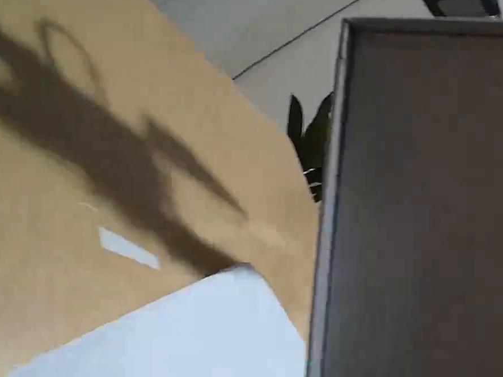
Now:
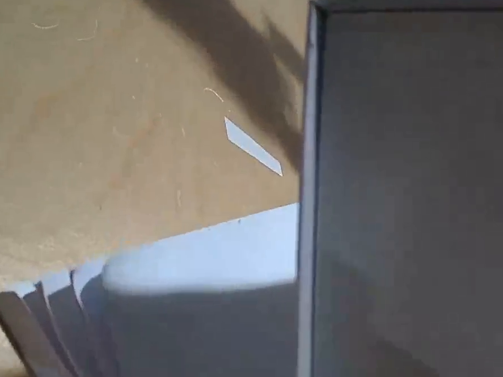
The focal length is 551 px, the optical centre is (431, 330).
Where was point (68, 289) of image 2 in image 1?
out of view
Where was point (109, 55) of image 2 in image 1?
out of view
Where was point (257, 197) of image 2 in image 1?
[131, 297]
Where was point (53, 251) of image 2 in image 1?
out of view
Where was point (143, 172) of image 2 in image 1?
[20, 299]
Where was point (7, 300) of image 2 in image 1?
out of view
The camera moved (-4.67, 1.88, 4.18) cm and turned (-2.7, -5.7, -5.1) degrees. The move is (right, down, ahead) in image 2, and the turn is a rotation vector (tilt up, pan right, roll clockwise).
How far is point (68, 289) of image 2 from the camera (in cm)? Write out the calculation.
Match in image 1: out of view, so can't triangulate
Depth: about 12.2 cm
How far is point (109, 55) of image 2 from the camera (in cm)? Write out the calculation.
Match in image 1: out of view, so can't triangulate
Depth: about 19.8 cm
